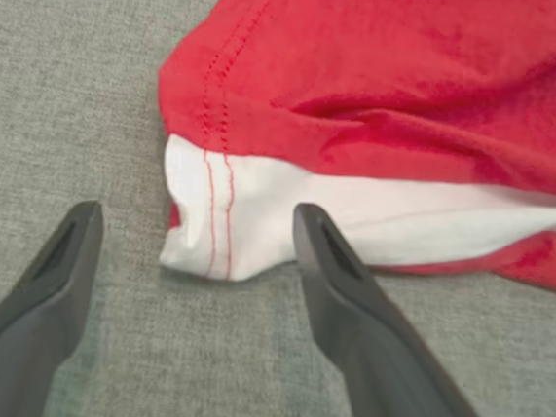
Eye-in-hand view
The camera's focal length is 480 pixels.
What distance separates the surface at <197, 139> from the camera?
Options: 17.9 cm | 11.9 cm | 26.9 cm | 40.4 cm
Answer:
11.9 cm
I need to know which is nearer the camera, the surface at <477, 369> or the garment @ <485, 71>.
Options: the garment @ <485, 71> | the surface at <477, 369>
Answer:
the surface at <477, 369>
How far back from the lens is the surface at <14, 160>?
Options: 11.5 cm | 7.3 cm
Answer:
11.5 cm
